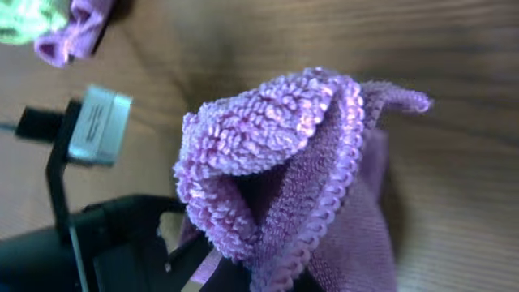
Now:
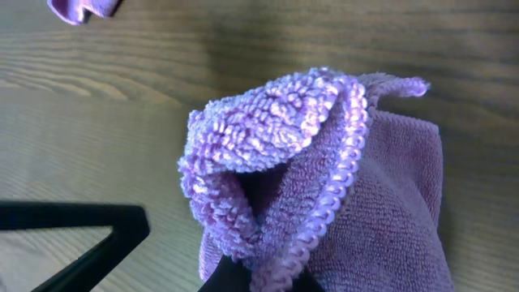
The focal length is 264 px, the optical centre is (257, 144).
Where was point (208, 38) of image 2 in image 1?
[173, 71]
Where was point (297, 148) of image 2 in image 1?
moved
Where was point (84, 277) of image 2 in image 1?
moved
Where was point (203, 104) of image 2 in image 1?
[175, 130]
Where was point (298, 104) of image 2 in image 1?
moved
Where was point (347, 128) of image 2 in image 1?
moved
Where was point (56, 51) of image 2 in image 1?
[47, 90]
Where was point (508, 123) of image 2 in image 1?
[420, 129]
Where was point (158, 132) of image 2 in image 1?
[139, 158]
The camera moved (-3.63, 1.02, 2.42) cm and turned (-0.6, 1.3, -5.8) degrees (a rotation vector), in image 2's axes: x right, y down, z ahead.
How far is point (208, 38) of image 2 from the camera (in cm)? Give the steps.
Same point in image 1: (173, 71)
Lens distortion: small
Corrected for the turn = (173, 71) rotated by (0.6, -1.3, 5.8) degrees = (174, 59)
Parallax in x = 174 - 208 = -34 px
Pixels from centre = 174 - 257 = -83 px
Depth = (focal length × move right - pixels from centre × move ahead) / parallax = (264 × (-3.63) - (-83) × 2.42) / (-34) = (-958.32 - (-200.86)) / (-34) = -757.46 / (-34) = 22.3 cm
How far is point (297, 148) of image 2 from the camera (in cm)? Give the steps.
Same point in image 1: it moved, so can't triangulate
Depth ≈ 7.1 cm
